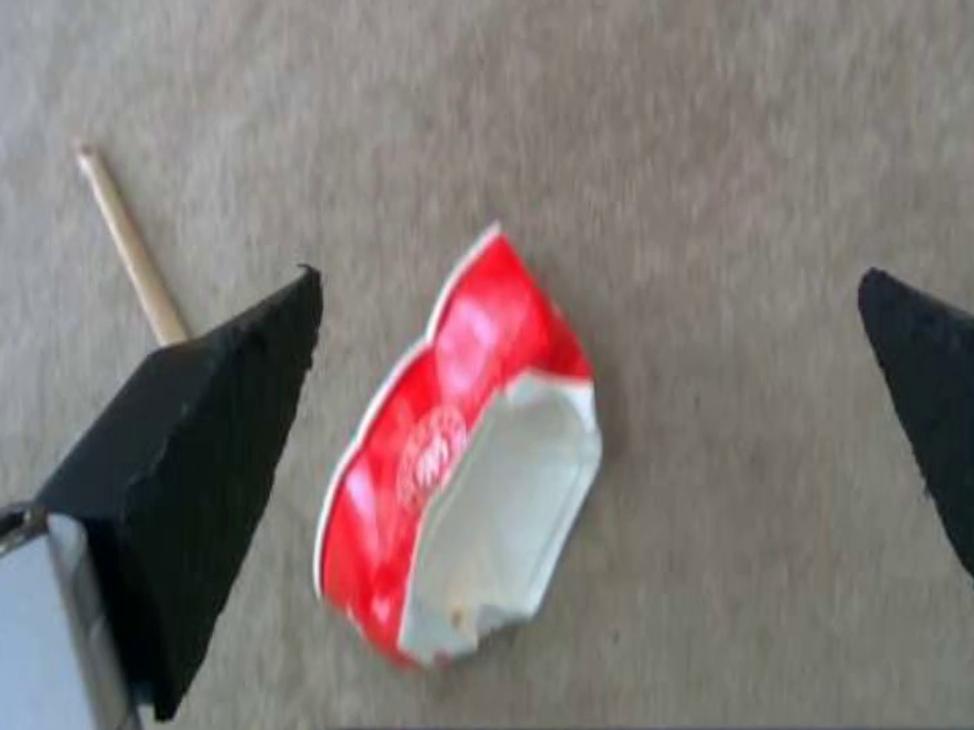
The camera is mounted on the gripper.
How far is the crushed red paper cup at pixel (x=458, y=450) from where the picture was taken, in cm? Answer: 29.3 centimetres.
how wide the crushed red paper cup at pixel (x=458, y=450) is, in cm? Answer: 11.2 centimetres.
